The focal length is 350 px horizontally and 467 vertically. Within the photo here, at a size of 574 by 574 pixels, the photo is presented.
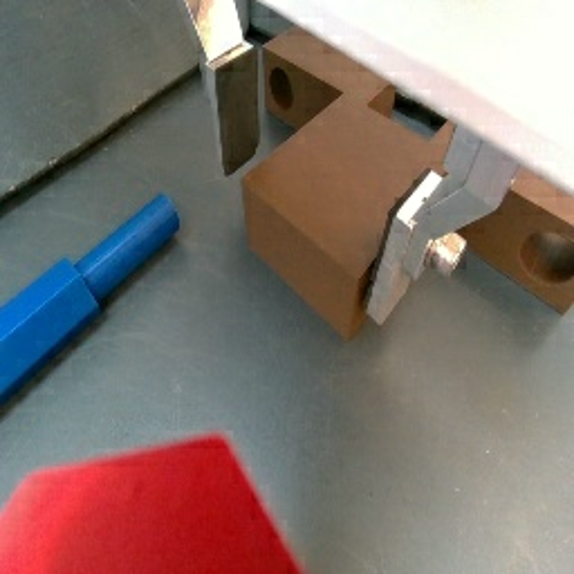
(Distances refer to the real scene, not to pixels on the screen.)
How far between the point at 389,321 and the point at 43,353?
5.33 inches

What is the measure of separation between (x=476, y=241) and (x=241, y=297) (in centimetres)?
10.8

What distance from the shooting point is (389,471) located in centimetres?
11.7

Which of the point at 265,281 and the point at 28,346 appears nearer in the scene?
the point at 28,346

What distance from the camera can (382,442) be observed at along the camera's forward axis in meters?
0.122

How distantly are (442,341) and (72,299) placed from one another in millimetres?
146

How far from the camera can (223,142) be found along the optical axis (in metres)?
0.165

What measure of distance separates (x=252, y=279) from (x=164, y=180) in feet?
0.245

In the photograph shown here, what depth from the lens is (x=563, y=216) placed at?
0.130 m

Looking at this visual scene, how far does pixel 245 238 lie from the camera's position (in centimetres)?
17.0

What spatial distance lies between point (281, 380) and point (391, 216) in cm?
6.0

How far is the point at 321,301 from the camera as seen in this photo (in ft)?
0.465

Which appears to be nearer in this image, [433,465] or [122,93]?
[433,465]

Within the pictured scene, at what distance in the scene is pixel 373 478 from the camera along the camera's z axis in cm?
11.6

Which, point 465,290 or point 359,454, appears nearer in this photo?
point 359,454

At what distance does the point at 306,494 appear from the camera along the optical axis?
4.50 inches

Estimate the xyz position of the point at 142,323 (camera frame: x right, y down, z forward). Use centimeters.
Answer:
(-5.8, 1.1, 14.8)

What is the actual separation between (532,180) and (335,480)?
0.389ft

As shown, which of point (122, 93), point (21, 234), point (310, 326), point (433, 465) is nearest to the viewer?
point (433, 465)

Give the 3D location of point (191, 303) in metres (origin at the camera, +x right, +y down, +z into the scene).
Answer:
(-0.038, 0.005, 0.153)

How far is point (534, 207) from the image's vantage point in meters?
0.135

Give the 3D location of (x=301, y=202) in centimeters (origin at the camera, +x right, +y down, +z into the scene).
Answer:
(0.8, -2.5, 13.7)

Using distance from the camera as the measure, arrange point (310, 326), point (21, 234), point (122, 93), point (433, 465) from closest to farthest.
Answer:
point (433, 465), point (310, 326), point (21, 234), point (122, 93)
